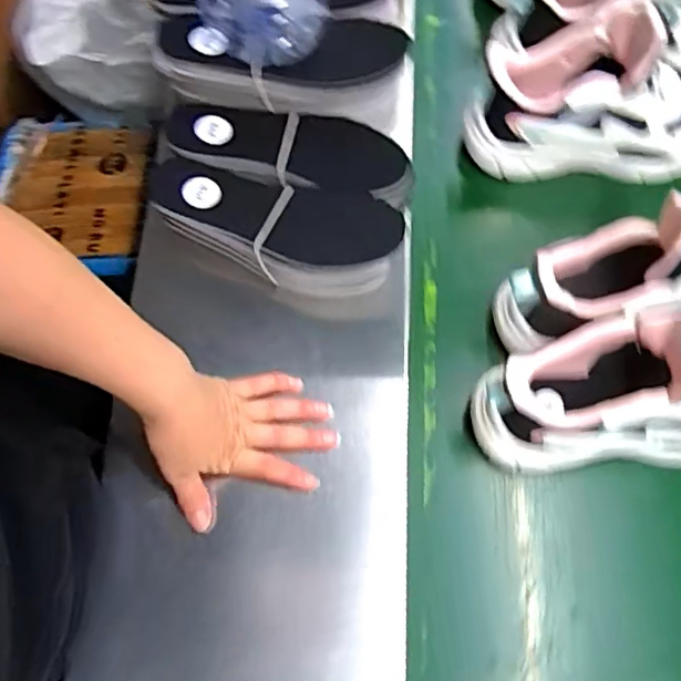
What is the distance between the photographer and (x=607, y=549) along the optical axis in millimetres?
475

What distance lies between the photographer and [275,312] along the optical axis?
22.60 inches

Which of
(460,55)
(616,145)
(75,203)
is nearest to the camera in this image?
(616,145)

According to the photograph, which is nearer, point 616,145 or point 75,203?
point 616,145

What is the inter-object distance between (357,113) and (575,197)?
0.23 meters

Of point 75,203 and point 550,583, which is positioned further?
point 75,203

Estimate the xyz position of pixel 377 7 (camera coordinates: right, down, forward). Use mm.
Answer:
(37, -293, 541)

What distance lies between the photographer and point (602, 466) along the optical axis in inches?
19.52

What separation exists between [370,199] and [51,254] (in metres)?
0.24

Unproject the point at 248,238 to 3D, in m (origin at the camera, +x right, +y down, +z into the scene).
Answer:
(-0.068, -0.083, 0.516)

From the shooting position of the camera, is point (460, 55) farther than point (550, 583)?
Yes

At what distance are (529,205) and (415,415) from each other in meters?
0.26

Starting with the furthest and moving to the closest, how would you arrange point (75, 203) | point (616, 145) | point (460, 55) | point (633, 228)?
point (75, 203), point (460, 55), point (616, 145), point (633, 228)

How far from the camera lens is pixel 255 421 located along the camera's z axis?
1.625ft

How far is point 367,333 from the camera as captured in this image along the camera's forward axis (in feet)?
1.82

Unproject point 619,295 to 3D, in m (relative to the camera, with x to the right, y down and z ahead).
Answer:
(0.215, -0.035, 0.442)

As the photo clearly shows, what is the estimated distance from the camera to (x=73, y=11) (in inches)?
43.40

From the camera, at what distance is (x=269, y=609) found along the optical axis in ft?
1.57

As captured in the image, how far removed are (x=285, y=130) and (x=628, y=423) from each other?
37.3cm

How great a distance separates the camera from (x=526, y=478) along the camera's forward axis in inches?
19.72

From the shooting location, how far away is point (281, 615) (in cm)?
47.6

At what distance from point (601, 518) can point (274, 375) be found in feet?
0.96

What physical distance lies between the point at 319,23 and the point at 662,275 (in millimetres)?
352
